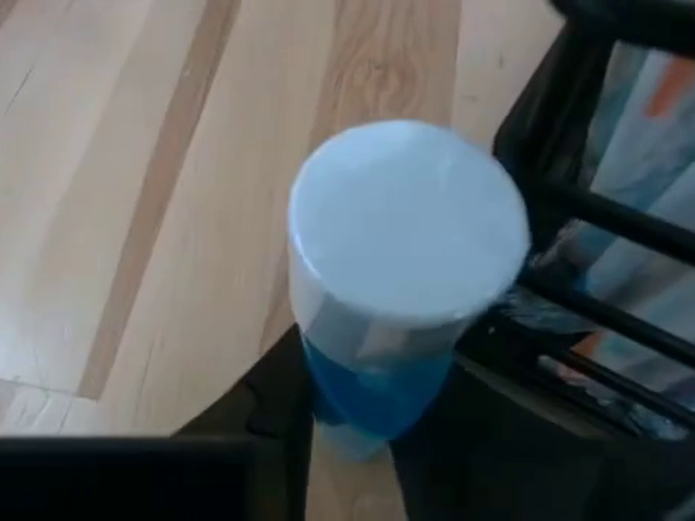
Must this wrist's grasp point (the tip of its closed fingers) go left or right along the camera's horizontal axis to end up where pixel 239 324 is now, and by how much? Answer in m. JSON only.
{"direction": "left", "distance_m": 0.031}

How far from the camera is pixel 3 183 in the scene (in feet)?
0.546

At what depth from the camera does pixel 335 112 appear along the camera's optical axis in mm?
162

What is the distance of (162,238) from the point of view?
0.149 metres

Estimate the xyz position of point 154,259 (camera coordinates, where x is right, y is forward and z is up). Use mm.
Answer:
(-62, 146, 0)

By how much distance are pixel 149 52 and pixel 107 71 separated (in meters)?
0.019

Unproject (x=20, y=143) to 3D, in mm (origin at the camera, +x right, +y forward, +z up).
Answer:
(-130, 174, 46)

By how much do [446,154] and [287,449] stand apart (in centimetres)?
4.5

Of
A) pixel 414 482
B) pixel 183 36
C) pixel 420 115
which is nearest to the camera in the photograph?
pixel 414 482

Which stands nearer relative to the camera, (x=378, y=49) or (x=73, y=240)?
(x=73, y=240)

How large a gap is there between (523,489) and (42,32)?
253 mm

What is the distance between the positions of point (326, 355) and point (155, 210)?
0.353ft

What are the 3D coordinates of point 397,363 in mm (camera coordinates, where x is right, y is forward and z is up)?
(7, 66, -14)

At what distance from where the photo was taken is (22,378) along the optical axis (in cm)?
13.3

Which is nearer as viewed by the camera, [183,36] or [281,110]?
[281,110]

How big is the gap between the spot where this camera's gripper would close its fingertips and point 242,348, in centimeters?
3.7

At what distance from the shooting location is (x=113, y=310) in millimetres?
140

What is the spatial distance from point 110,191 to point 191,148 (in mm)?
33

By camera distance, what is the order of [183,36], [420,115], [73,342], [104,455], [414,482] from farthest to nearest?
[183,36] → [420,115] → [73,342] → [414,482] → [104,455]

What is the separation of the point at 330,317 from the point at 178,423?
85 millimetres

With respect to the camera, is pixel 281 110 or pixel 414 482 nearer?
pixel 414 482

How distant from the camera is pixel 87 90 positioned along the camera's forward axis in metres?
0.182

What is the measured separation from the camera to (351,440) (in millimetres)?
97

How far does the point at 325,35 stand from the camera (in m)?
0.178

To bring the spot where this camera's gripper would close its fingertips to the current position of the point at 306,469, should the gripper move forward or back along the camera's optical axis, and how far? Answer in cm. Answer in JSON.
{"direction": "back", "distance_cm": 2.3}

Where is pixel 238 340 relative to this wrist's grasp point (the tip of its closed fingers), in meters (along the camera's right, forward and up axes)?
(-0.031, 0.022, -0.004)

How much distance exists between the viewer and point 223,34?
0.186m
